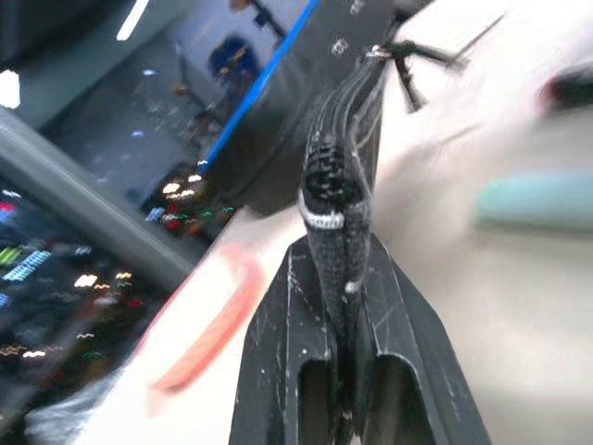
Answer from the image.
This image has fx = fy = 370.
Pixel (507, 133) or pixel (561, 126), which one's closer? -> Looks like pixel (561, 126).
Is it more than 80 centimeters from the camera to pixel (483, 26)? (Y/N) -> N
Depth check: which is nearer the camera, pixel (162, 273) or pixel (231, 229)? -> That's pixel (231, 229).
Work out how far pixel (69, 212) is from the camera's viewpoint. (in cm) Round it. -> I'd say 72 centimeters.
Distance of pixel (460, 158) from the lens in cm? Round it. -> Estimated at 24 centimeters.
